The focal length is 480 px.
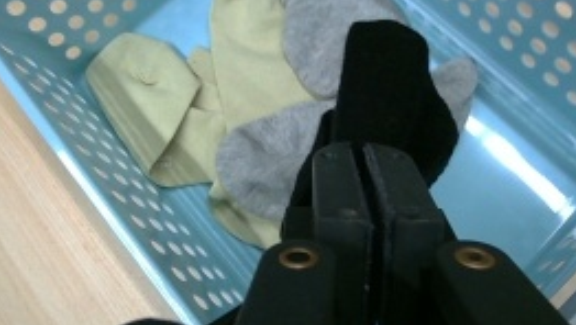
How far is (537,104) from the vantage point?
10.10 inches

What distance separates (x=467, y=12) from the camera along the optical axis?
258 millimetres

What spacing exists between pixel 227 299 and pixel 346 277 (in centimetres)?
16.2

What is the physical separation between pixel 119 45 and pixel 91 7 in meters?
0.030

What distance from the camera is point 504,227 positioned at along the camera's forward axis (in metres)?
0.247

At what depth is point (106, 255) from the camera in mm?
286

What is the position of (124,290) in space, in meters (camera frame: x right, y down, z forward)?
(-0.093, 0.073, 0.279)

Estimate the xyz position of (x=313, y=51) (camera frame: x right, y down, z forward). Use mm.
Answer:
(15, -65, 280)

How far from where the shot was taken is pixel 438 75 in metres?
0.255

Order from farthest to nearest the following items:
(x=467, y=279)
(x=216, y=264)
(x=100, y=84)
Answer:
(x=100, y=84) → (x=216, y=264) → (x=467, y=279)

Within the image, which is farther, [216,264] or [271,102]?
[271,102]

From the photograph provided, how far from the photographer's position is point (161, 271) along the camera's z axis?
0.191 meters

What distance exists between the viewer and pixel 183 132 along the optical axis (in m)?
0.285

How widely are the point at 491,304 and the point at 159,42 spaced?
28.2cm

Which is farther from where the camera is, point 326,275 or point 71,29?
point 71,29

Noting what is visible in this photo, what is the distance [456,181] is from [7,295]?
0.268 metres

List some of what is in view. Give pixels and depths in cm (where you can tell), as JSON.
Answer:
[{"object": "yellow sock", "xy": [170, 97], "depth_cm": 28.7}, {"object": "black sock", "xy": [390, 93]}]

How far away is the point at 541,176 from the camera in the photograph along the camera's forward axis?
0.817ft
